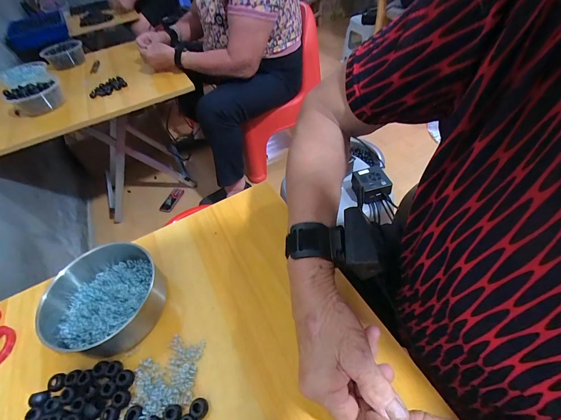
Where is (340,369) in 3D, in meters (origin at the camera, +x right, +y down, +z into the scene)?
(0.050, 0.134, 0.230)

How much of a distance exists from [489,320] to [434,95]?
20.2cm

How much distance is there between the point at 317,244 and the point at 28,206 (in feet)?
3.348

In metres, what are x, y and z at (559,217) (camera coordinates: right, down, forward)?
(0.181, 0.005, 0.178)

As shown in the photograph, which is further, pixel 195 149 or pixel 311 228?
pixel 195 149

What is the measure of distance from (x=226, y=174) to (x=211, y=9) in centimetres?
51.0

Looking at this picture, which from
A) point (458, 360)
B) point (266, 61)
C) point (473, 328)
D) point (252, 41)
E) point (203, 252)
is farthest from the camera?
point (266, 61)

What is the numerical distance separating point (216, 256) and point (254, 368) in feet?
0.525

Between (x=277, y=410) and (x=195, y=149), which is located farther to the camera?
(x=195, y=149)

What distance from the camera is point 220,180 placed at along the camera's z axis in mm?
1036

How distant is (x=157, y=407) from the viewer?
27.8 centimetres

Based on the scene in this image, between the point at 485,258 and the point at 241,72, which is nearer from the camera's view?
the point at 485,258

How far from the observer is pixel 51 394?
297 millimetres

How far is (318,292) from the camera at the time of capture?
249 millimetres

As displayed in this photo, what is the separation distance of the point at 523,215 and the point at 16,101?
3.459ft

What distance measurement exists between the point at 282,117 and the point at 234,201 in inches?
28.21

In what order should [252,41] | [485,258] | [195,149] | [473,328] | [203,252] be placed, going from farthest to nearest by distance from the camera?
[195,149], [252,41], [203,252], [473,328], [485,258]

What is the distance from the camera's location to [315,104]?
313 millimetres

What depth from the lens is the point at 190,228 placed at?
43.9 cm

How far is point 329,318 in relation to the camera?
23.7 cm

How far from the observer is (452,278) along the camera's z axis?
0.260 m

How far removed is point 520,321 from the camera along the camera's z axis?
21.7 centimetres

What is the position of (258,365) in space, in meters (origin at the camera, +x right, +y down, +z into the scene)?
(-0.024, 0.170, 0.301)
